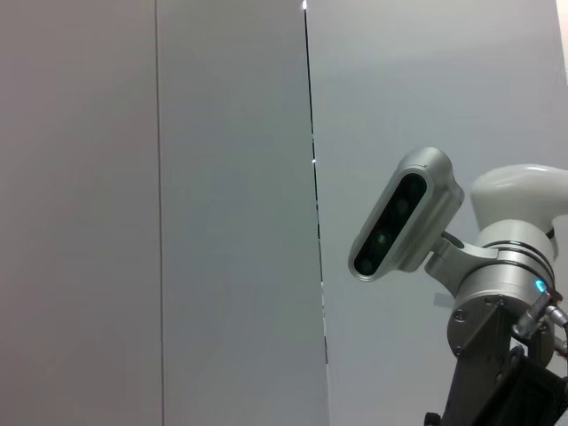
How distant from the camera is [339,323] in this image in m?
0.895

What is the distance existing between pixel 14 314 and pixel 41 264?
0.153 ft

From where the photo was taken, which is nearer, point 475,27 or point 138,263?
point 138,263

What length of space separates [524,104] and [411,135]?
0.538 ft

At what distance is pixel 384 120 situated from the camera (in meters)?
0.877

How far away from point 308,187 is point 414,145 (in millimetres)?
182

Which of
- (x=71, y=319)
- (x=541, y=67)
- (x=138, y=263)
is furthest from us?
(x=541, y=67)

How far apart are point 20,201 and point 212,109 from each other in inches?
11.77

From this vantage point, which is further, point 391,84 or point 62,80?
point 391,84

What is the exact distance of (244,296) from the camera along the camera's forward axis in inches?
28.18

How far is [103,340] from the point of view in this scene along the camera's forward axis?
509 millimetres

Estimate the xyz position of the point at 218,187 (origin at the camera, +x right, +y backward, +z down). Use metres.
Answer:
(-0.076, -0.687, -0.035)

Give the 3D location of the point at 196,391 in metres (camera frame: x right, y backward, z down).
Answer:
(-0.092, -0.616, 0.200)

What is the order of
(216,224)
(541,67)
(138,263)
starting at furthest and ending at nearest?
1. (541,67)
2. (216,224)
3. (138,263)

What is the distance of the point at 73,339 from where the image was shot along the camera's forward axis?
0.481 m

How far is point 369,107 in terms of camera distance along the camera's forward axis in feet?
2.914

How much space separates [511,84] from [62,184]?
64.4cm

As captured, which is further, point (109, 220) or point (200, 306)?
point (200, 306)

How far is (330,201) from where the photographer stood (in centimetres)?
90.8

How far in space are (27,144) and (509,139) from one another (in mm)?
650

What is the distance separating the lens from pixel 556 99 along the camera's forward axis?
2.555 feet

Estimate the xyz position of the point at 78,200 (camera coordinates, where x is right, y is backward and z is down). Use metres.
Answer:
(-0.183, -0.500, -0.014)

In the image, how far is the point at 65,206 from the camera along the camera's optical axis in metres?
0.486
